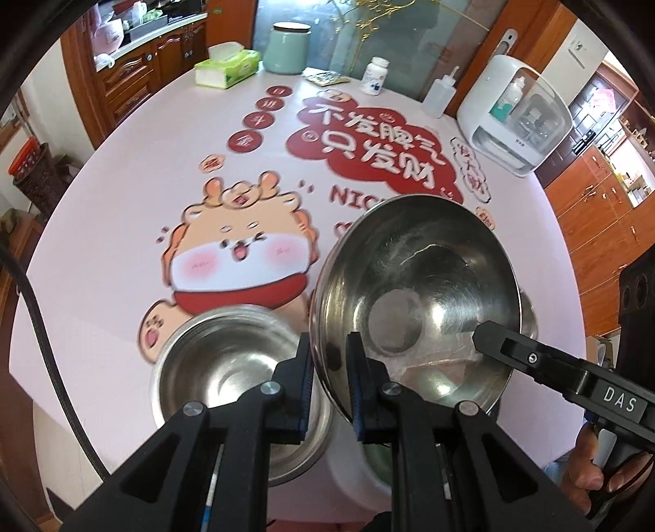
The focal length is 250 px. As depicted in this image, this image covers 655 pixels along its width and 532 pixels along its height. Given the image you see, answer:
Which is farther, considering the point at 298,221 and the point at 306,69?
the point at 306,69

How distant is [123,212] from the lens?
0.827ft

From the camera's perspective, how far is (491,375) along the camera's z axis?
11.5 cm

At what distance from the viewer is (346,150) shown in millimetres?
377

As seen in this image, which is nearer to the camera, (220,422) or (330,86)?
(220,422)

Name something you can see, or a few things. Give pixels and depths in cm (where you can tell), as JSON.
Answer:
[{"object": "squeeze bottle", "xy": [440, 92], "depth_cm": 45.9}, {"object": "green tissue box", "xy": [227, 68]}, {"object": "teal canister", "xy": [287, 47]}, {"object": "round table", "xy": [123, 184], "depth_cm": 26.7}, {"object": "white appliance", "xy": [516, 115]}, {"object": "pill bottle", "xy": [375, 76], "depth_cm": 44.6}]

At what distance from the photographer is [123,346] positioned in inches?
7.79

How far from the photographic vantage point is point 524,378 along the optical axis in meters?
0.287

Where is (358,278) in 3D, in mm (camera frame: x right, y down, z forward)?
(17, 0, 129)

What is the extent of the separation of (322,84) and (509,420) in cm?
75.4

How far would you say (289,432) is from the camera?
0.066 meters

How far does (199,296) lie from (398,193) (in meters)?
0.312

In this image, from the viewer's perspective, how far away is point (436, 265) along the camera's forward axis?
143mm

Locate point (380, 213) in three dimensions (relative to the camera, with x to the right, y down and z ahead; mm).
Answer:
(26, -31, 115)

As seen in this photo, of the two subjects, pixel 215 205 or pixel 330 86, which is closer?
pixel 215 205

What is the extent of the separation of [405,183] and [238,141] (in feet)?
0.910

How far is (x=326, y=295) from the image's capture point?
10.7 centimetres

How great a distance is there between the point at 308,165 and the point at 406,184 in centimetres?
16.1
